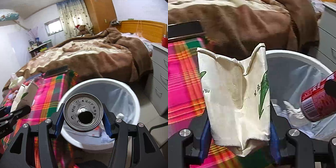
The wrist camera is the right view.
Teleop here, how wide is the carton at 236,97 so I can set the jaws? 4 centimetres.
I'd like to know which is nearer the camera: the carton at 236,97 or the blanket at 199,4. The carton.
